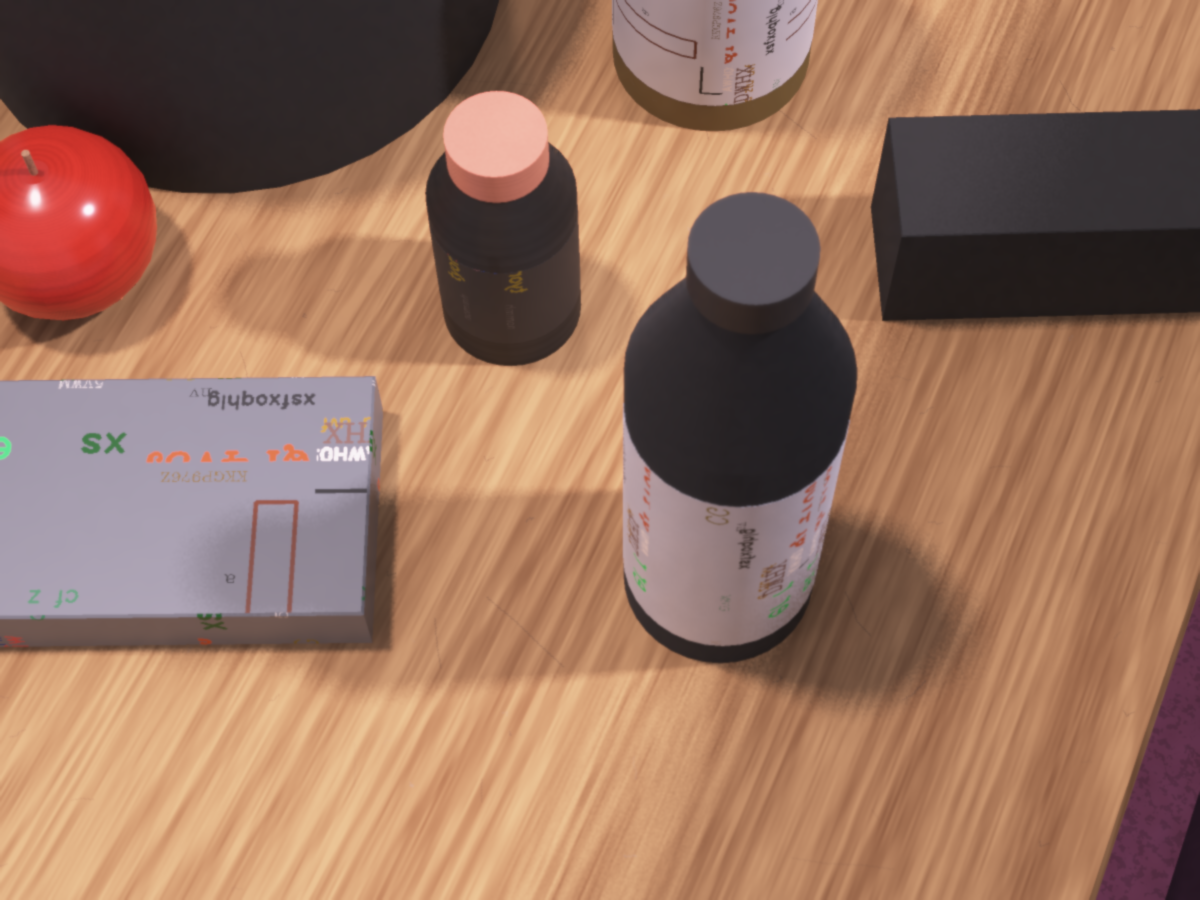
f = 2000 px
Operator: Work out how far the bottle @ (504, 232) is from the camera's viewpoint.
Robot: approx. 58.7 centimetres
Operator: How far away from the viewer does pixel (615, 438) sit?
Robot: approx. 63.9 centimetres
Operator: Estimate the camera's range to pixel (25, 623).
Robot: approx. 59.2 centimetres
